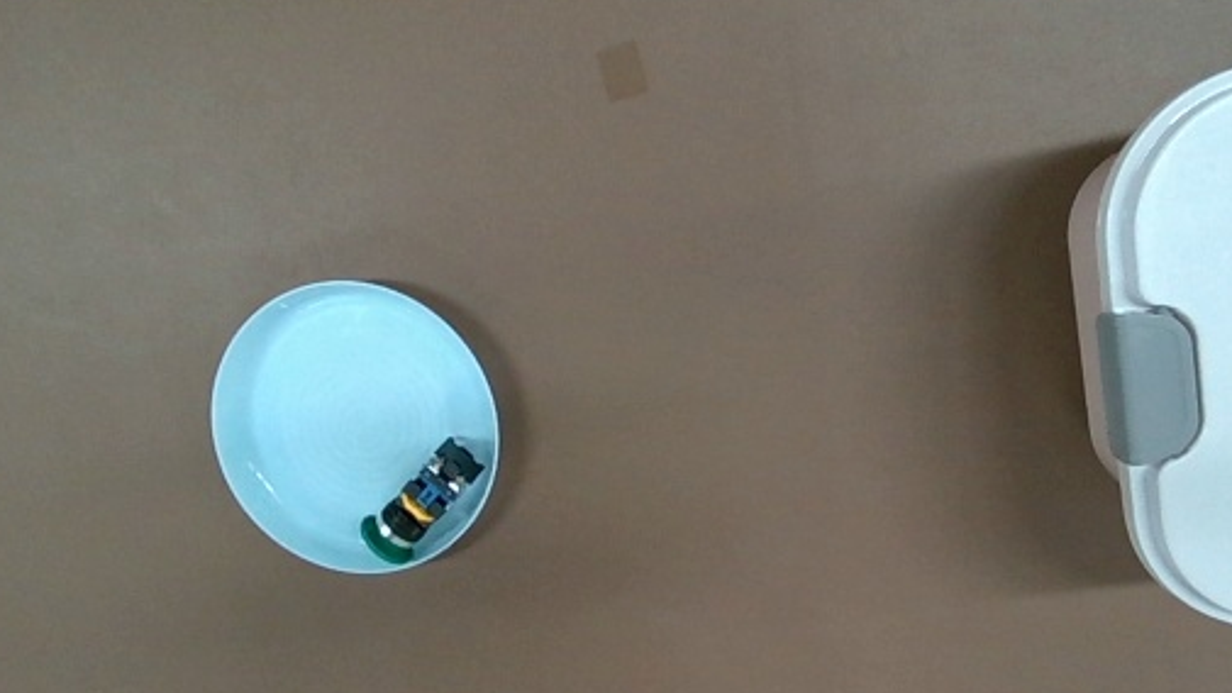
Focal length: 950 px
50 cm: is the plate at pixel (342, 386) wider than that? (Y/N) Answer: N
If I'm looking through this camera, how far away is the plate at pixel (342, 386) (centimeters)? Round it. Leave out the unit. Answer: 59
